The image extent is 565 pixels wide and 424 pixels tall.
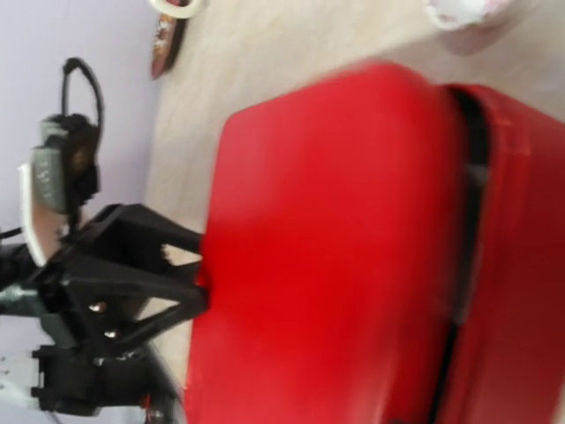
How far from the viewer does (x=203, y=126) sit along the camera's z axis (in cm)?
48.9

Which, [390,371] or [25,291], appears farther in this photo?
[25,291]

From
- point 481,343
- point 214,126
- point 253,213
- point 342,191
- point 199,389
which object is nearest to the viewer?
point 481,343

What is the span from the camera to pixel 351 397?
0.396 feet

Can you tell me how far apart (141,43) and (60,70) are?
0.490 feet

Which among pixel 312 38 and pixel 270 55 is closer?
pixel 312 38

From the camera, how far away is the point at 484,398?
0.106 m

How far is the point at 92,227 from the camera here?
0.932 feet

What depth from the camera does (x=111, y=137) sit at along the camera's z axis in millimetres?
740

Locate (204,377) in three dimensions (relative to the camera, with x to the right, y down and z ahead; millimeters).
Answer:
(-39, 87, 228)

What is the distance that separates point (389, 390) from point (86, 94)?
736mm

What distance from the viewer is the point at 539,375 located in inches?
4.37

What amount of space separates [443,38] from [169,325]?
0.683ft

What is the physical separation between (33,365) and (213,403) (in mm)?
375

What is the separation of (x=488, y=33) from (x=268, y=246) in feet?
0.414

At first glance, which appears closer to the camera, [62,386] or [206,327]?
[206,327]

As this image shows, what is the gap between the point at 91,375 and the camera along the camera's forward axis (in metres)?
0.507

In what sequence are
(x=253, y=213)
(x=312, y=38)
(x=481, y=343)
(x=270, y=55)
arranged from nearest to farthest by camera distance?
(x=481, y=343)
(x=253, y=213)
(x=312, y=38)
(x=270, y=55)

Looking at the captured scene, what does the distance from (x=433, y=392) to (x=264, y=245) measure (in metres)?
0.089

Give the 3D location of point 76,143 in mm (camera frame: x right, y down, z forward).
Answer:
(-113, -38, 237)

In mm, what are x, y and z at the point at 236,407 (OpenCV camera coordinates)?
(-18, 85, 187)

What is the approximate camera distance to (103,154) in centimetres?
73.6

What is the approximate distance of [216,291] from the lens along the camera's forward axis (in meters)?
0.226
